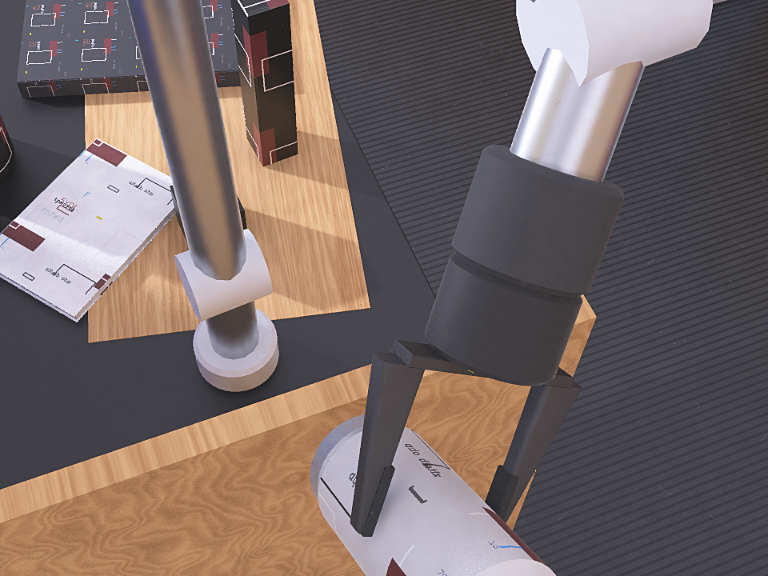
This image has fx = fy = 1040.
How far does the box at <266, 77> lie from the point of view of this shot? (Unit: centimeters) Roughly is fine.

96 cm

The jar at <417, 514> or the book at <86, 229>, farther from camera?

the book

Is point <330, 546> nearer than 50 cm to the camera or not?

no

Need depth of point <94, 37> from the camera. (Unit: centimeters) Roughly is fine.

112 cm

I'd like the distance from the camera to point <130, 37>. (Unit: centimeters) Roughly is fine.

112 cm

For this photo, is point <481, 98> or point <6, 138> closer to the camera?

point <6, 138>

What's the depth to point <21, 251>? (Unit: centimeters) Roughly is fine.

98 cm

